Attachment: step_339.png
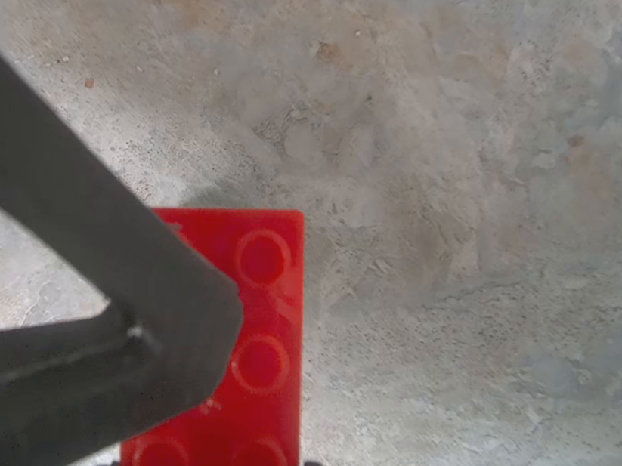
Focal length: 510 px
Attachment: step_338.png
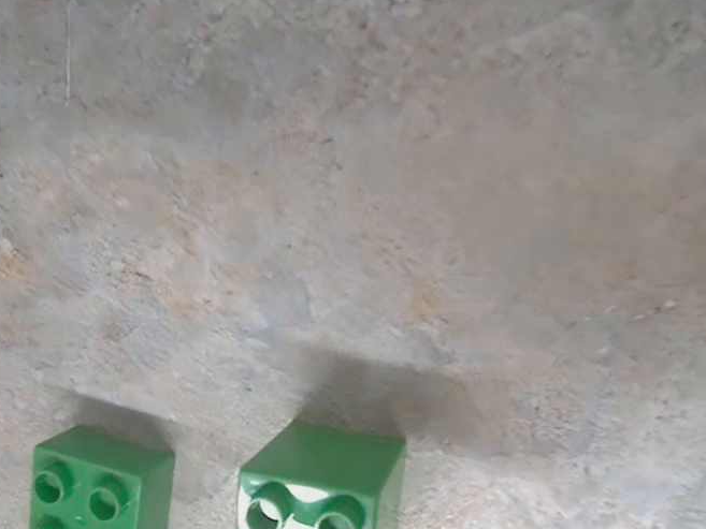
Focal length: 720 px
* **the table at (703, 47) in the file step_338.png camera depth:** 16.6 cm.
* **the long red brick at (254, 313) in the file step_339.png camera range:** 8.6 cm.
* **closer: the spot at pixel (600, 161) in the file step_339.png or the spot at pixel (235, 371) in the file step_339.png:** The spot at pixel (235, 371) in the file step_339.png.
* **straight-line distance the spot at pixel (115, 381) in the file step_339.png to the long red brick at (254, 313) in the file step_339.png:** 2.7 cm.
